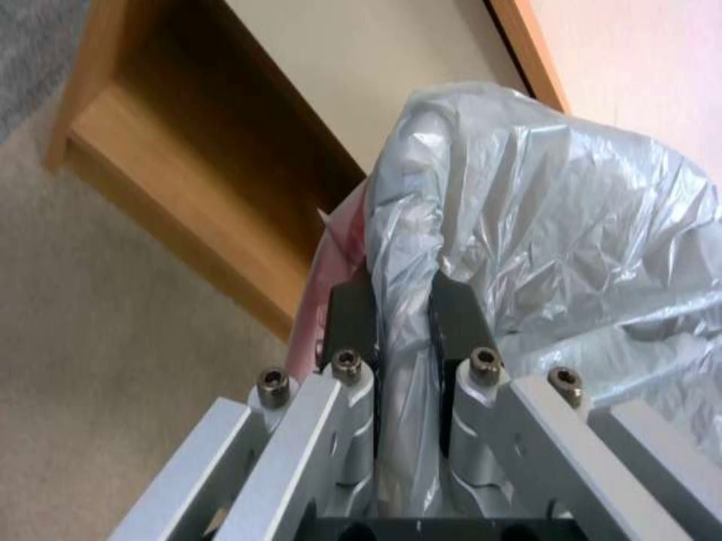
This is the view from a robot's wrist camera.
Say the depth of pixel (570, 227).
156 mm

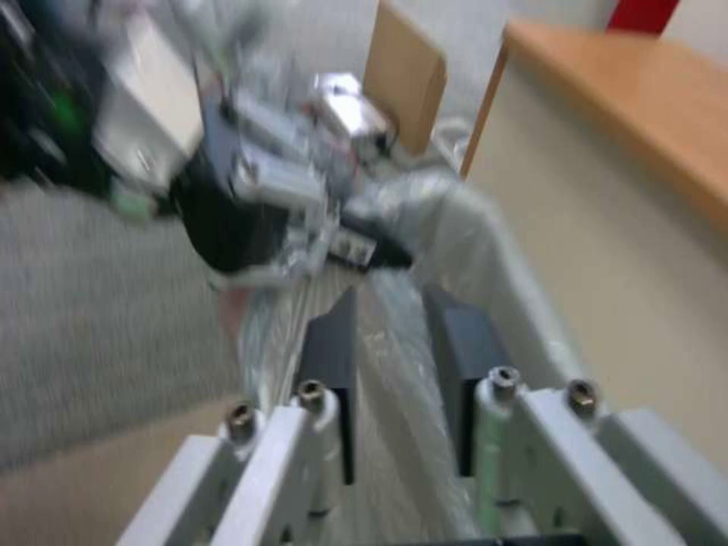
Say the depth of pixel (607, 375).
336 mm

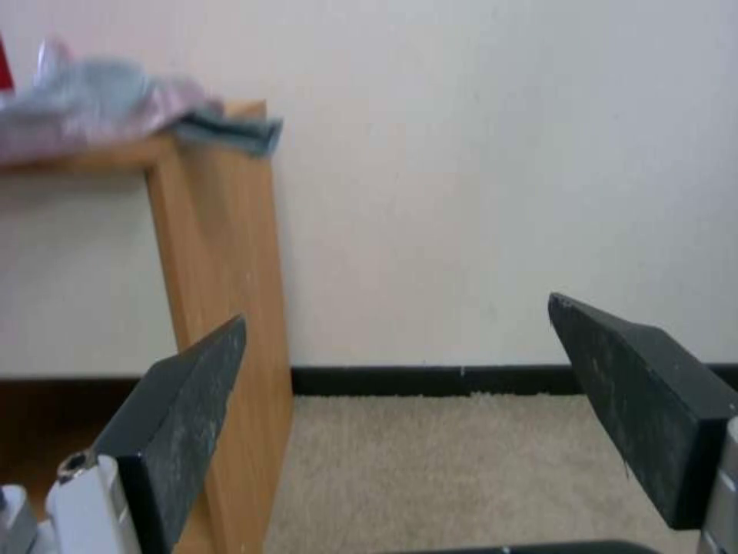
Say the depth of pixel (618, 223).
683 mm

